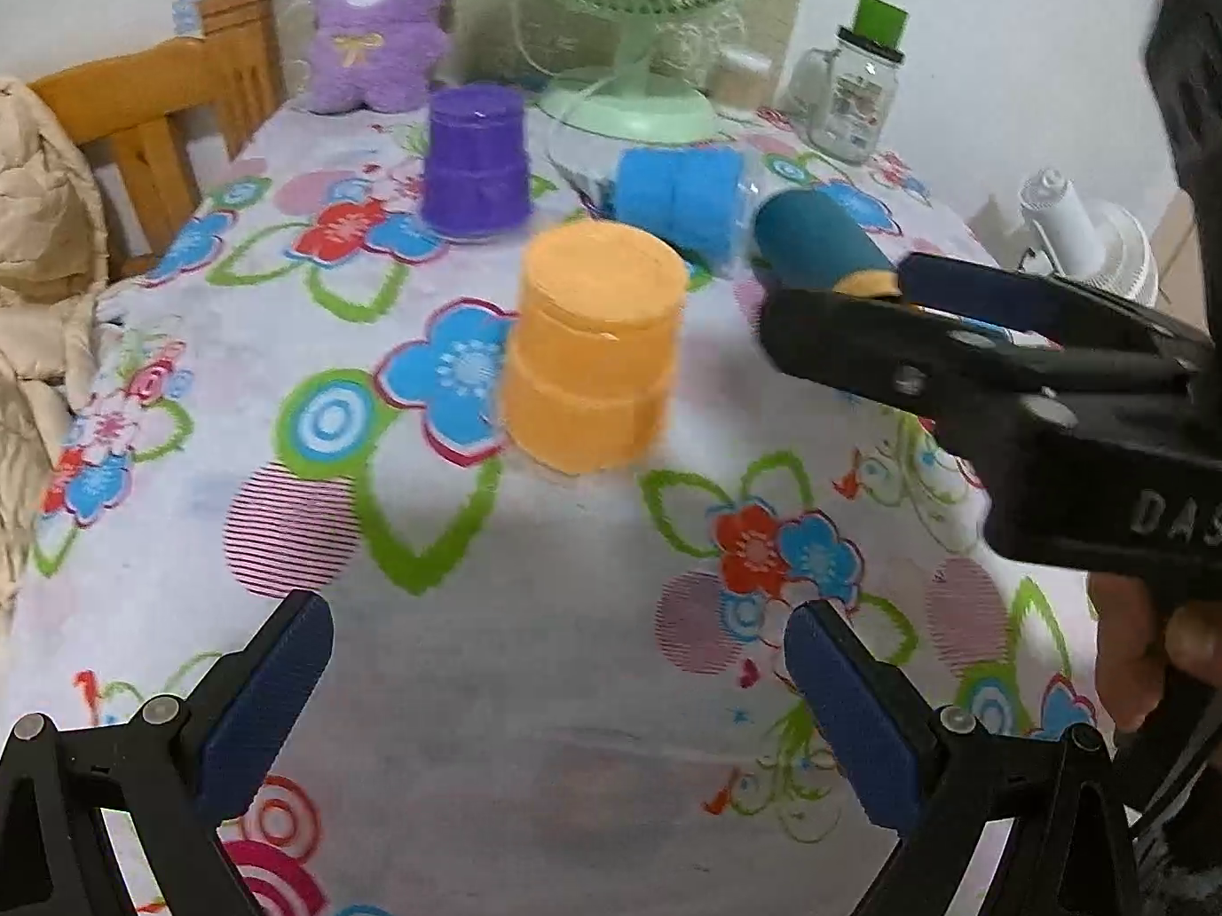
Could you estimate how far the flowered tablecloth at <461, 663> is from the camera, in centimetres? Digits only.
16.7
closer one? the purple plush toy / the purple cup at <476, 161>
purple cup
hey which is further back, the orange cup at <594, 343> or the wooden chair
wooden chair
